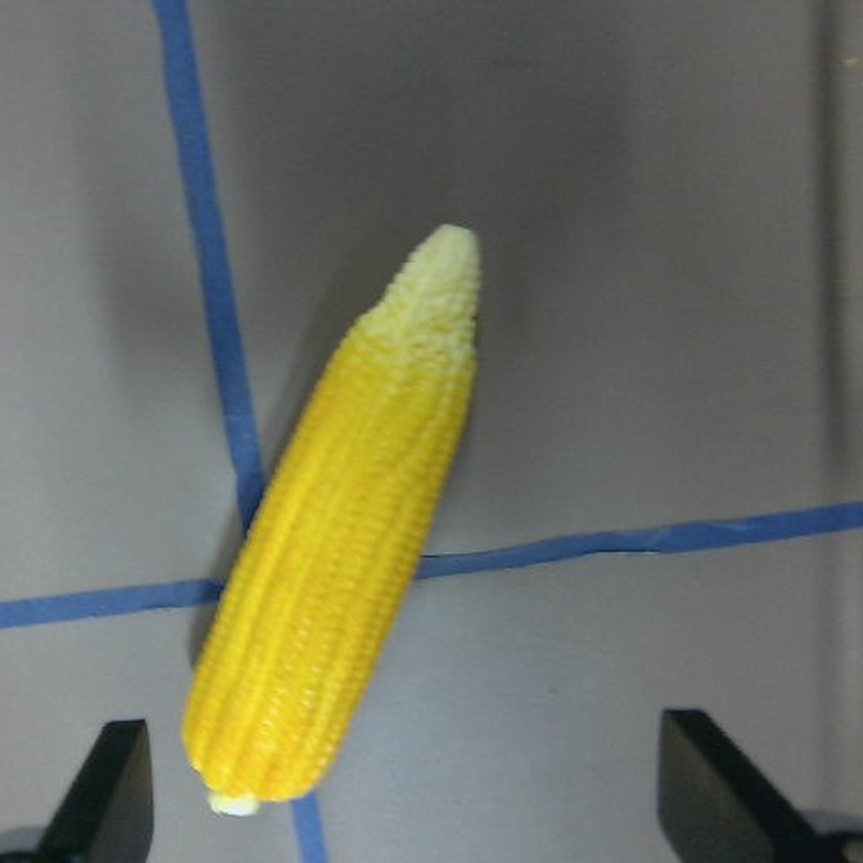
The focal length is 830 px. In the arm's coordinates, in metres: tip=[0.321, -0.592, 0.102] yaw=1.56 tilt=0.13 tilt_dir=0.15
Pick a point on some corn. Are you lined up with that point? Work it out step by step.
Corn: pixel (338, 540)
Spot straight below the gripper: (372, 567)
Offset right in the picture ≈ -0.009 m
Offset up in the picture ≈ 0.008 m
Picture right, in the arm's axes = (cos(yaw), sin(yaw)) = (cos(1.56), sin(1.56)) = (0.011, 1.000)
Picture up, in the arm's axes = (-sin(yaw), cos(yaw)) = (-1.000, 0.011)
Move = offset right * picture right + offset up * picture up = -0.009 * (0.011, 1.000) + 0.008 * (-1.000, 0.011) = (-0.008, -0.009) m
New position = tip + move = (0.321, -0.592) + (-0.008, -0.009) = (0.313, -0.601) m
Length of the move = sqrt((-0.008)^2 + (-0.009)^2) = 0.012 m
Lined up (within 0.02 m)? 0.012 < 0.02, so yes
